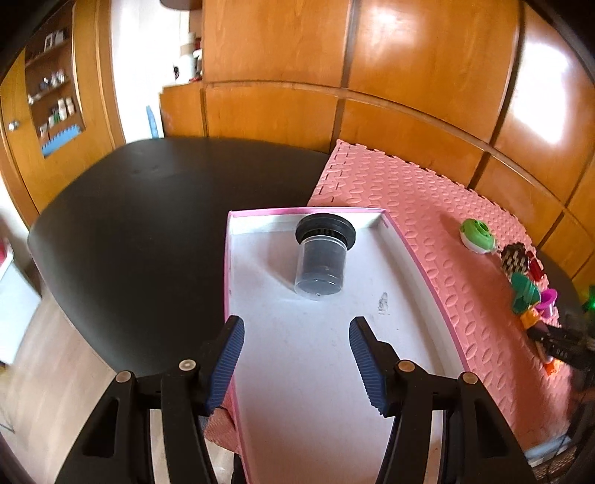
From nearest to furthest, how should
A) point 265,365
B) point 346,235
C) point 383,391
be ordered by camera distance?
point 383,391 → point 265,365 → point 346,235

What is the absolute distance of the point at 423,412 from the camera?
5.0 cm

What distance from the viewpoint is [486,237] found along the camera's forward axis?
0.886 feet

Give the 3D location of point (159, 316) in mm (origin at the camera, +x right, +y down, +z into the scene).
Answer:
(-152, 63, 217)

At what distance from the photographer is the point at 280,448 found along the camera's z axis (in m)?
0.124

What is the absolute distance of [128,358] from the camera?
18.3cm

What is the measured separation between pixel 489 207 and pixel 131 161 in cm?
97.4

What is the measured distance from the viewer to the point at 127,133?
1201mm

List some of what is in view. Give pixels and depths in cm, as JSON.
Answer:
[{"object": "black ribbed lid", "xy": [325, 224], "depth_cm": 20.2}]

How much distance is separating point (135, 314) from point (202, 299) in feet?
0.296

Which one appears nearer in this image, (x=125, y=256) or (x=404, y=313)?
(x=404, y=313)

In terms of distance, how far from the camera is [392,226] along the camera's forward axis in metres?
0.254

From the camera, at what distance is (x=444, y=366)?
169mm

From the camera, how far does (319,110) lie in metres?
0.459

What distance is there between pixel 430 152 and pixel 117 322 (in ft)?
2.219

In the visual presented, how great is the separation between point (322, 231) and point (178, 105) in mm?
702

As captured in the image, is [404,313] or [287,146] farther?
[287,146]

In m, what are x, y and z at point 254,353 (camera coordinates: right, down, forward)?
(-0.034, 0.075, 0.172)
